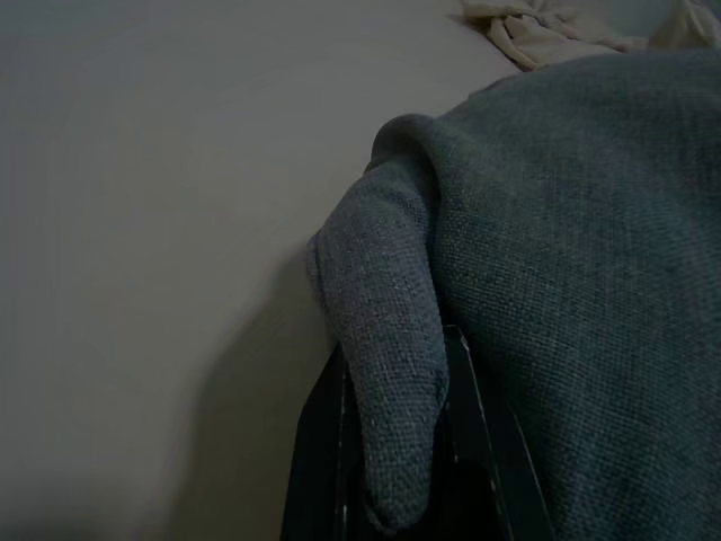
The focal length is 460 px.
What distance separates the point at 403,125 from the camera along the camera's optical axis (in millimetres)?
118

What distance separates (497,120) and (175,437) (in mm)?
155

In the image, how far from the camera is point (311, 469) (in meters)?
0.061

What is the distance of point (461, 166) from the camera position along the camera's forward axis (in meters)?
0.101

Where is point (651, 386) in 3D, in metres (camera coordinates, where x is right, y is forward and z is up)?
(0.045, 0.071, -0.018)

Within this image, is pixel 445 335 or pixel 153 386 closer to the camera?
pixel 445 335

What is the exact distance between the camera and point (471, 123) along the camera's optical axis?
12.4 centimetres

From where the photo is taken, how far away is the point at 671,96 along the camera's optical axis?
0.347 feet

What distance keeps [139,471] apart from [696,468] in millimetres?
163

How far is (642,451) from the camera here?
0.217 ft

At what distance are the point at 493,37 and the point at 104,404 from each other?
81.4 centimetres

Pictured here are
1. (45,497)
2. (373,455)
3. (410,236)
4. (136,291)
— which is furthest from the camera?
(136,291)

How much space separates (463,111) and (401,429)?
0.329 ft

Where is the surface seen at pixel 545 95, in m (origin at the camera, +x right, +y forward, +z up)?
(0.050, 0.125, 0.047)

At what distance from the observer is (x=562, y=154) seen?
0.345 feet

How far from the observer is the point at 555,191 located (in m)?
0.097

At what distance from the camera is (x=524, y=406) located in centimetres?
7.4

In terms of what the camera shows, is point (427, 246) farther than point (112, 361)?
No

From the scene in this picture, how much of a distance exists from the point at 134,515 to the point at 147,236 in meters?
0.128

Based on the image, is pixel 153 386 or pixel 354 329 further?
pixel 153 386

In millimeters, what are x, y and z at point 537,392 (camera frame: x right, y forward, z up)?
(28, 73, -20)

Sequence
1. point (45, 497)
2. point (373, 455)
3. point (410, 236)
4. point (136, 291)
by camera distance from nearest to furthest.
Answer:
point (373, 455) → point (410, 236) → point (45, 497) → point (136, 291)
